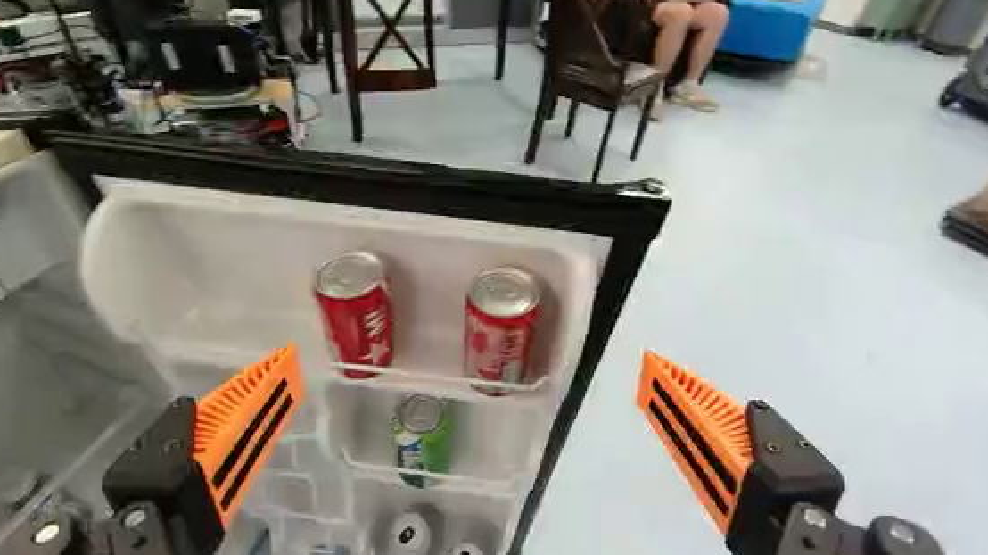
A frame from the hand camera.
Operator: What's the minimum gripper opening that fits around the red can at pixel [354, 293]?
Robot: 5.1cm
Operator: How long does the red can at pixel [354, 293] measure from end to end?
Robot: 9.1cm
